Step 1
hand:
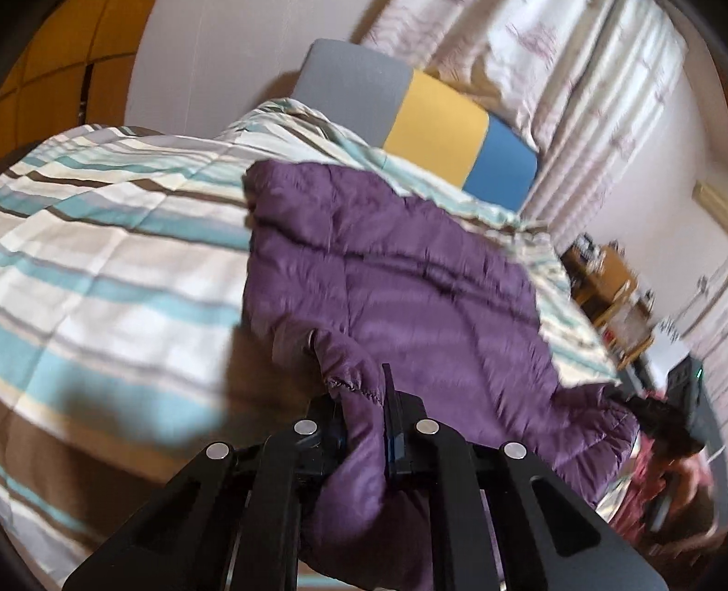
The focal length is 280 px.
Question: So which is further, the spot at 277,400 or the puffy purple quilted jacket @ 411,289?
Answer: puffy purple quilted jacket @ 411,289

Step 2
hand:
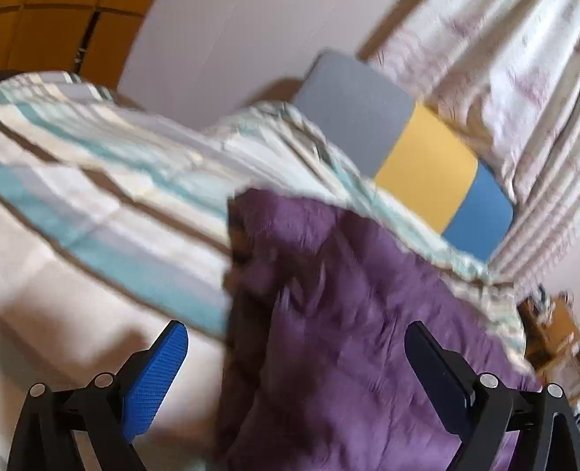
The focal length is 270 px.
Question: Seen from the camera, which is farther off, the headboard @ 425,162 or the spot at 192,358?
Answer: headboard @ 425,162

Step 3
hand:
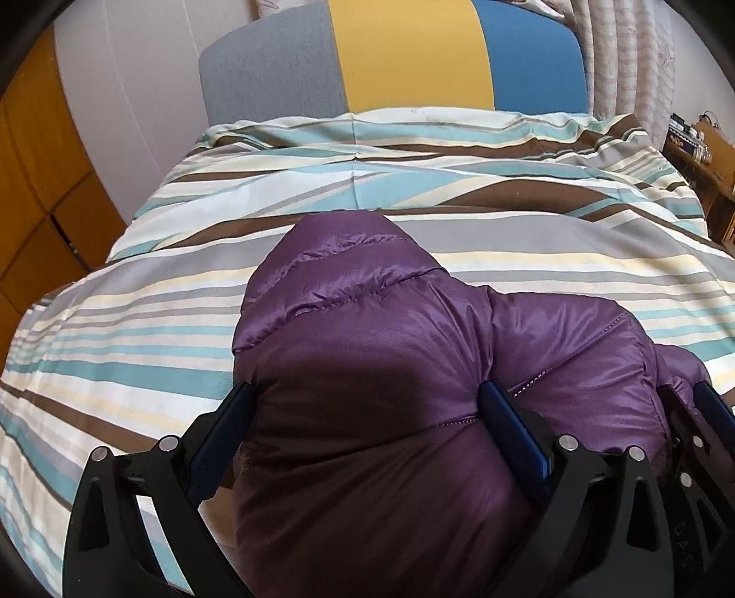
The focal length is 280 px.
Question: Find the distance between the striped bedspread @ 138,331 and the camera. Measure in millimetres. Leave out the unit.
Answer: 182

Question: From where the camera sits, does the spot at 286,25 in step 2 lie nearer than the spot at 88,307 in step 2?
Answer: No

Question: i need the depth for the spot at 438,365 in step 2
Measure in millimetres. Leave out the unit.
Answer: 77

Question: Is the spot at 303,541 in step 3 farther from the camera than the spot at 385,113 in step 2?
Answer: No

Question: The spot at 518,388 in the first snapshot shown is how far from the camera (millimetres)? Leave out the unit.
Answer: 266

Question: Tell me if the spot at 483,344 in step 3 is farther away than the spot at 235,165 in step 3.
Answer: No

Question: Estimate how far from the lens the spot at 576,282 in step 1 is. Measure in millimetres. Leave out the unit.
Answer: 1500

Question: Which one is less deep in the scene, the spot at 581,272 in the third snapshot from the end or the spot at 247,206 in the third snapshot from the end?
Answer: spot at 247,206 in the third snapshot from the end

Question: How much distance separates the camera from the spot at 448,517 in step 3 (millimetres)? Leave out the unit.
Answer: 68

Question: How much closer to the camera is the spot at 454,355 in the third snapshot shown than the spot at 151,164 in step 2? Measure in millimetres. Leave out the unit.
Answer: 167

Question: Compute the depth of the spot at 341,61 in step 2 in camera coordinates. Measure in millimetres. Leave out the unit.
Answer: 792

